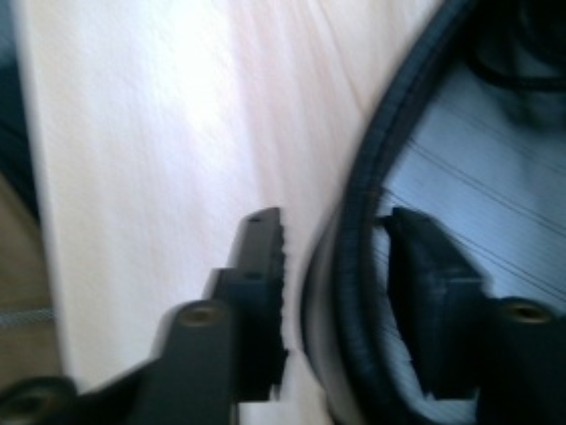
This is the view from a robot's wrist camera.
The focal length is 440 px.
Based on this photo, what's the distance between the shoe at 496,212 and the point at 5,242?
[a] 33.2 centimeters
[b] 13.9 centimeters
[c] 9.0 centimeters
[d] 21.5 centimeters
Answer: [d] 21.5 centimeters
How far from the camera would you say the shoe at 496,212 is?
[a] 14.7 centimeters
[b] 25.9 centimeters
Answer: [a] 14.7 centimeters
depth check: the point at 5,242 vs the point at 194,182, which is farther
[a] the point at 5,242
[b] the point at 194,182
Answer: [a] the point at 5,242
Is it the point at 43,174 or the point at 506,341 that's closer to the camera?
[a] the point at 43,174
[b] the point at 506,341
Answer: [b] the point at 506,341
